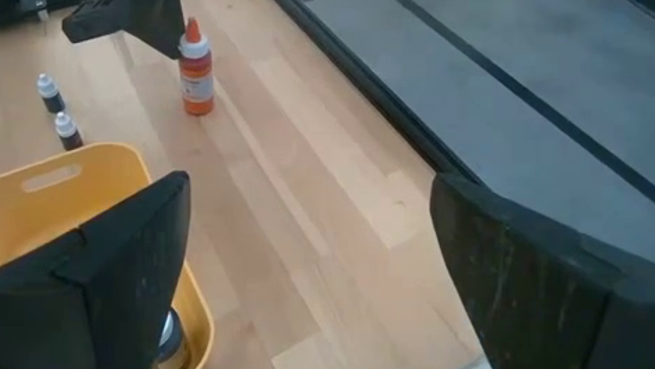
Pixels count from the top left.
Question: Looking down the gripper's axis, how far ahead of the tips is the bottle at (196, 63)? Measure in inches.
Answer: 14.0 inches more.

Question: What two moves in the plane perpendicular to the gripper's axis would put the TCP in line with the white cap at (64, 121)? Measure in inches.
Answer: In the tool frame, pointing the fingers straight at the white cap at (64, 121) calls for a shift of 8.7 inches to the left and 3.9 inches down.

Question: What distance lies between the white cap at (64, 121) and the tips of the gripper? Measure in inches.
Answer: The fingertips are 16.4 inches from the white cap at (64, 121).

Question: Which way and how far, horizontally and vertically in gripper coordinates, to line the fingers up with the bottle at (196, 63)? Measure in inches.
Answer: Aligning the claw with the bottle at (196, 63) in the gripper frame takes 3.4 inches to the left and 1.7 inches down.

